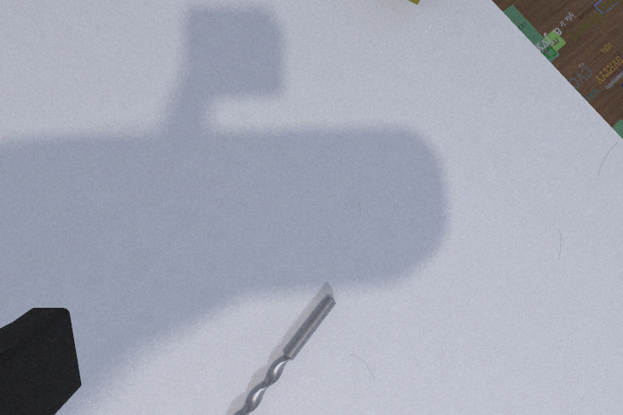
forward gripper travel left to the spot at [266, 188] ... 178 mm
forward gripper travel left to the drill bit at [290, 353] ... 133 mm
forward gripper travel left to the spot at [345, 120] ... 209 mm
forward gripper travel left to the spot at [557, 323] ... 176 mm
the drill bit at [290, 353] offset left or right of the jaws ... 40 mm to the left
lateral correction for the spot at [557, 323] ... right
